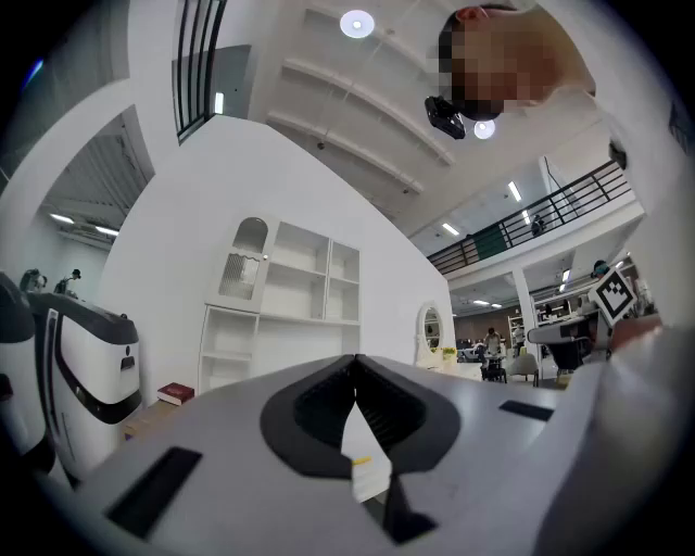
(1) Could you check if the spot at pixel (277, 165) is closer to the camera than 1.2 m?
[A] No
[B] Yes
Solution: [A] No
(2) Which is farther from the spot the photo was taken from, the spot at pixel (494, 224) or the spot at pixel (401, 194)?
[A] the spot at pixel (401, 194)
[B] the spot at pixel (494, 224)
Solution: [A] the spot at pixel (401, 194)
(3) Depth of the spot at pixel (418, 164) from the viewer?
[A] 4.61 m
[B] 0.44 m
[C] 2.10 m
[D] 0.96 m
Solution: [A] 4.61 m
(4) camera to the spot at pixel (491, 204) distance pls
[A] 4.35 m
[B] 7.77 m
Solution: [A] 4.35 m
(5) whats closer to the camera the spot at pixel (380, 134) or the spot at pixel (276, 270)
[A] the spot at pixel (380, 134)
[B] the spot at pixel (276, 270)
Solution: [B] the spot at pixel (276, 270)
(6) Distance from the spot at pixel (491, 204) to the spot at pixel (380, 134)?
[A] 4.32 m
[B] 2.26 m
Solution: [A] 4.32 m
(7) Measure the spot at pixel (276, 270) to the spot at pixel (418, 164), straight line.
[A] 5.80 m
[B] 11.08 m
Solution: [A] 5.80 m
